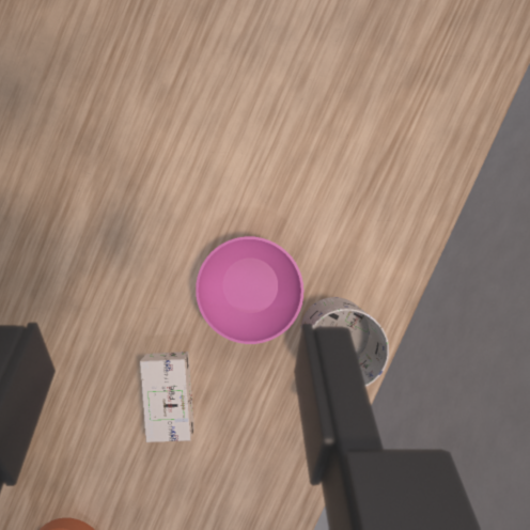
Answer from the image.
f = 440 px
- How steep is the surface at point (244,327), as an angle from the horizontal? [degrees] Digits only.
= 51
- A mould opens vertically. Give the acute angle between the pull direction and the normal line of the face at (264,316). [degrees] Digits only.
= 42
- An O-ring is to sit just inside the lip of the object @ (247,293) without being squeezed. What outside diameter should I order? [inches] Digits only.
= 4.0
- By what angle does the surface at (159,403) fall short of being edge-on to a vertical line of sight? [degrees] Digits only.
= 90
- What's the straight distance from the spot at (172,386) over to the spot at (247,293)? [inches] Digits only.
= 4.8
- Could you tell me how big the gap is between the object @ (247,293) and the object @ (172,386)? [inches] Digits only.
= 1.8
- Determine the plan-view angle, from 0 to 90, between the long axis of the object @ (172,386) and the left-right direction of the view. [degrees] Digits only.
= 86
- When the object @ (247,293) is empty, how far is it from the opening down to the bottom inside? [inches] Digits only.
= 1.3
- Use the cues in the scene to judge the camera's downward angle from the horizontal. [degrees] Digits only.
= 84
